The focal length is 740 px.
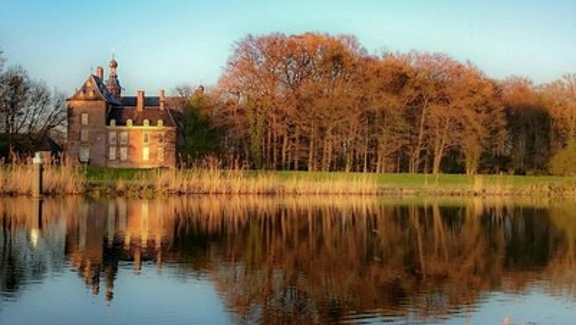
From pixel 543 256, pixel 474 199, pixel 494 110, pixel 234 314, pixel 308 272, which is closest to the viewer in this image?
pixel 234 314

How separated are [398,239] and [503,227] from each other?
512cm

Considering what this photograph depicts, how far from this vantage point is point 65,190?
27.3 meters

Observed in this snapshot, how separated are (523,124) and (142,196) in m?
35.3

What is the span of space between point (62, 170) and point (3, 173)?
7.02 ft

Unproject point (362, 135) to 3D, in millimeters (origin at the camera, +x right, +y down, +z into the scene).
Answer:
(4717, -1682, 47284)

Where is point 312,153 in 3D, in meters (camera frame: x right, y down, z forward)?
(1.48, -0.57, 45.25)

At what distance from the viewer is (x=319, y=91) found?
43559 mm

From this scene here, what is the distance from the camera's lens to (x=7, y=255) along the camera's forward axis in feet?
40.7

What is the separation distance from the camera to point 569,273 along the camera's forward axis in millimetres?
12478

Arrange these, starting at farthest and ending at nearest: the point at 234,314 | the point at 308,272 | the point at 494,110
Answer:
the point at 494,110
the point at 308,272
the point at 234,314

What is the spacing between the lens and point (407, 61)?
47.0 meters

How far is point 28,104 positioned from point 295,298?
4814cm

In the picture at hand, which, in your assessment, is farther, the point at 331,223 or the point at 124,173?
the point at 124,173

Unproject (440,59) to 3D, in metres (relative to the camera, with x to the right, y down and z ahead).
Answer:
(9.45, -6.39, 46.68)

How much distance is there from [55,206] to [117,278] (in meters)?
13.0

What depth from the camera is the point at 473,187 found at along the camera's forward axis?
4039 centimetres

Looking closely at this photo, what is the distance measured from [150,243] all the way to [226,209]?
9.37 m

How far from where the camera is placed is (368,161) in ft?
178

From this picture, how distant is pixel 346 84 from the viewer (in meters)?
44.0

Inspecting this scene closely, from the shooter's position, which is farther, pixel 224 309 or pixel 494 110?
pixel 494 110

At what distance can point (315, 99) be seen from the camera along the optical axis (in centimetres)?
4311

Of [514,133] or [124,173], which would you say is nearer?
[124,173]
